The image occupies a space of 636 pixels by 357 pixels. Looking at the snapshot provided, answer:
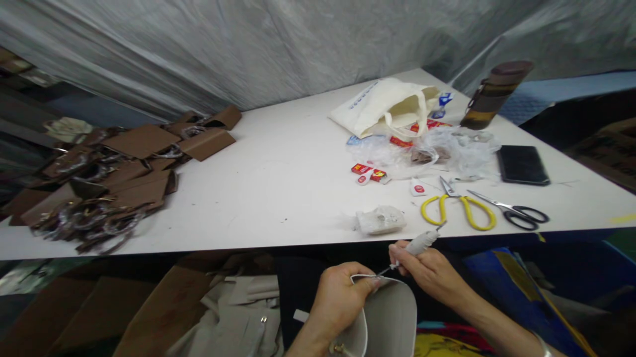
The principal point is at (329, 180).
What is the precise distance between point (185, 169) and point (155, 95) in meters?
0.878

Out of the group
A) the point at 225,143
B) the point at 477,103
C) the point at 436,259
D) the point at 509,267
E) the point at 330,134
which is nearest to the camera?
the point at 436,259

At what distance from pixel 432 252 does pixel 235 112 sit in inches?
55.09

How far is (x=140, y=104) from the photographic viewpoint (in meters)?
1.155

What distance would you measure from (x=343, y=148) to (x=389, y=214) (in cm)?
39.0

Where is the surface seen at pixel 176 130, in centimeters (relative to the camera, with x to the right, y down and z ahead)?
(-99.4, -42.8, 102.4)

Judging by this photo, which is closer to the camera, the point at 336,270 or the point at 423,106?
the point at 336,270

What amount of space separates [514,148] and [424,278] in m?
0.500

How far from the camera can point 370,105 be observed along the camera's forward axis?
0.610m

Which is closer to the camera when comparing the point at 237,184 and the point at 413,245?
the point at 413,245

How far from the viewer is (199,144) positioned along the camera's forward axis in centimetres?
77.7

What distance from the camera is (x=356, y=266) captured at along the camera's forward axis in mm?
265

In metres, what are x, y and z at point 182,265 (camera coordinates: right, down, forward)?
(-0.577, 0.447, 0.619)

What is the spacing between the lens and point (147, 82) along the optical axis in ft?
3.346

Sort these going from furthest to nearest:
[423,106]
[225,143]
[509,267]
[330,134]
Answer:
[225,143] > [330,134] > [423,106] > [509,267]

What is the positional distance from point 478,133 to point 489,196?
0.256 m

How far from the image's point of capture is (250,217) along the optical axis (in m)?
0.494

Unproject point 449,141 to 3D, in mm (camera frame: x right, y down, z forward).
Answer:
(326, -142, 430)

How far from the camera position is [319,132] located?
0.747m

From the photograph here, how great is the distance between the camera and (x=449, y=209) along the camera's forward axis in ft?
1.197

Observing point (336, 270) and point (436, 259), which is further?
point (336, 270)

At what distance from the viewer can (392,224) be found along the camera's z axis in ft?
1.070

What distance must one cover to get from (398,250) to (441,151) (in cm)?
38.2
